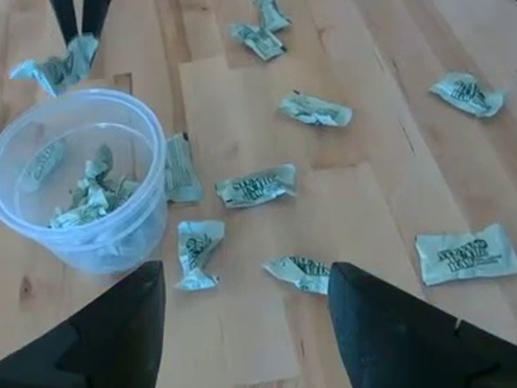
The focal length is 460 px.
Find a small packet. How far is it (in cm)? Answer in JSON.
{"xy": [458, 256], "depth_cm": 28.9}
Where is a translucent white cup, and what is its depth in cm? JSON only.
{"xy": [92, 117], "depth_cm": 29.9}
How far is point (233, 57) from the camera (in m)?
0.414
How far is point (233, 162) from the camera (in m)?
0.351
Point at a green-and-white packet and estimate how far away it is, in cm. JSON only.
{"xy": [200, 234], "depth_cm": 31.5}
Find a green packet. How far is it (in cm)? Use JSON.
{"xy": [248, 191], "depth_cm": 33.0}
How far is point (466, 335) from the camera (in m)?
0.069
